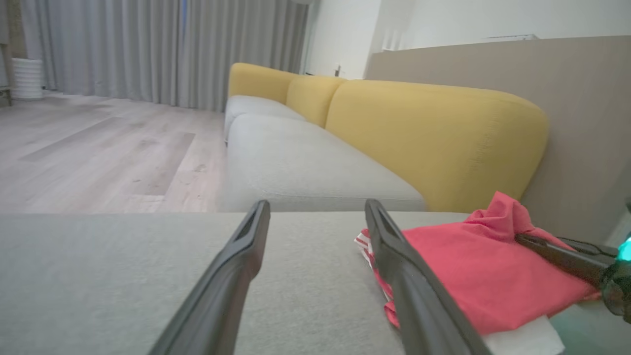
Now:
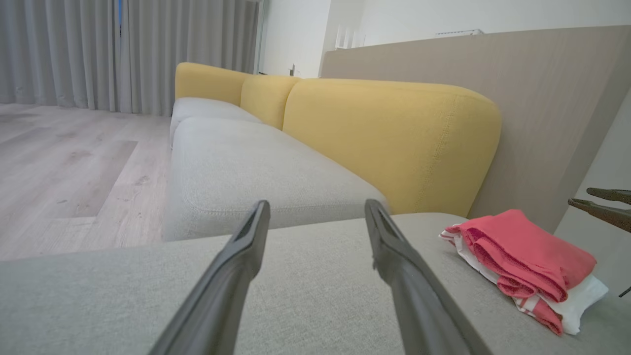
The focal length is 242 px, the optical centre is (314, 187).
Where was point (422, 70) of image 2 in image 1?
[469, 74]
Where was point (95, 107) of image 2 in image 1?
[159, 101]
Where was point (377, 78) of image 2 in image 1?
[423, 81]
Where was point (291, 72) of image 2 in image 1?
[336, 72]
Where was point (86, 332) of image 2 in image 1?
[202, 258]
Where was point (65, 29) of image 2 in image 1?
[137, 31]
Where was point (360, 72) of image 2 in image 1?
[406, 74]
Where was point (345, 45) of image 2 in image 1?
[392, 47]
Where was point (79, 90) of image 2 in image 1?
[146, 86]
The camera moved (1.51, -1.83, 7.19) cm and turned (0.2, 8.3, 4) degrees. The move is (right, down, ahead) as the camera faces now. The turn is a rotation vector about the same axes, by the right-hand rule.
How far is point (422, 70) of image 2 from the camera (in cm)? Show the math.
In image 1: (469, 74)
Lens distortion: small
With the camera's turn undone = (469, 74) rotated by (-0.2, -8.3, -4) degrees = (416, 75)
Shift in x = 416 − 422 = -6 px, too small to triangulate
Estimated depth ≈ 100.7 cm
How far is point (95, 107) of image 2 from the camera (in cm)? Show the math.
In image 1: (159, 101)
Lens distortion: too large to triangulate
Estimated depth ≈ 264.1 cm
